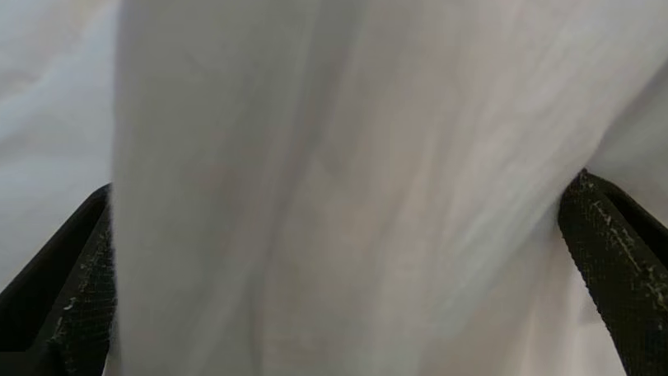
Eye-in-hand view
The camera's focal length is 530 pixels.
Question: How do the surface at (11, 162) and the surface at (87, 39) compare, which is closer to the camera?
Answer: the surface at (11, 162)

Question: Out of the surface at (18, 218) and the surface at (59, 7), which one is the farther away?
Answer: the surface at (59, 7)

Question: camera to the surface at (47, 141) distance pls
Answer: approximately 24.0 cm

Question: How far does the surface at (72, 72) lie from the point of view of this shot?
Answer: approximately 26.0 cm

Question: Tell me the distance between the camera and the surface at (49, 128).
Answer: approximately 24.3 cm

Question: Tell me how far it is between the surface at (72, 72) and the surface at (11, 162).
Answer: approximately 5.6 cm

